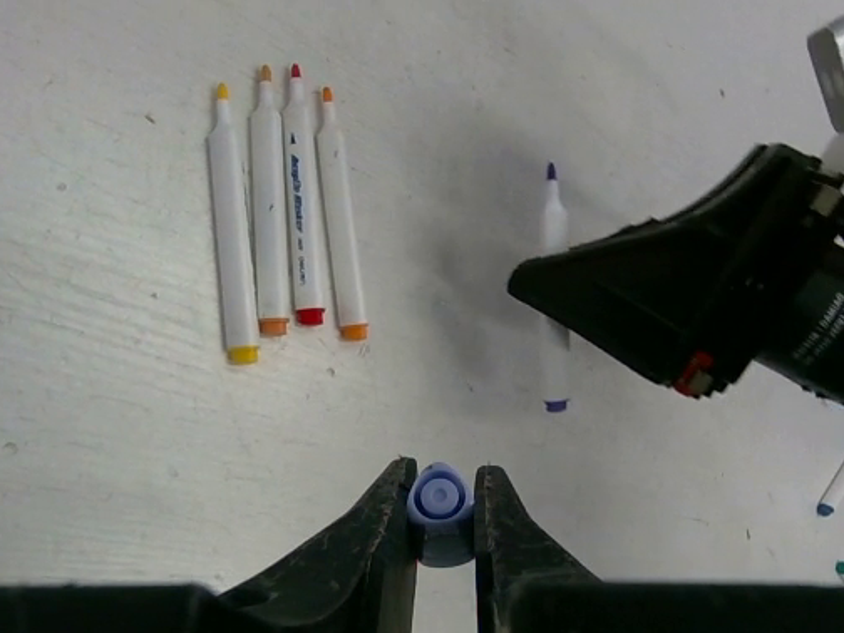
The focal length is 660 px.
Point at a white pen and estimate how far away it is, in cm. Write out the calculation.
Pixel: (226, 173)
Edges: (219, 86), (244, 365)
Size in pixels = sqrt((244 - 219)**2 + (365 - 86)**2) = 280 px
True size ~ 11.3 cm
Distance = focal length * true size / size in pixels = 660 * 11.3 / 280 = 26.6 cm
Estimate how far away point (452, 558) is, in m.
0.128
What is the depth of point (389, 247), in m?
0.318
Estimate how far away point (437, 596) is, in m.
0.340
